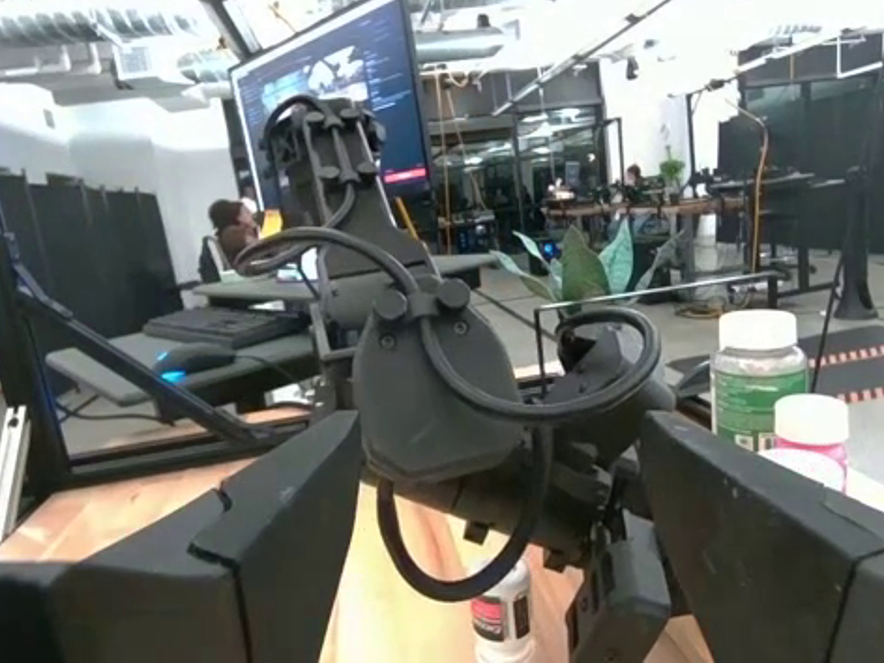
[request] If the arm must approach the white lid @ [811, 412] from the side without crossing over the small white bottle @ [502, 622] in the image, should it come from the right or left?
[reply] right
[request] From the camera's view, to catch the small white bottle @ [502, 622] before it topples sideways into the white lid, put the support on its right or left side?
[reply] right
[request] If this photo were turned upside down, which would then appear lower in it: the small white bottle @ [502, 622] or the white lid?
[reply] the white lid
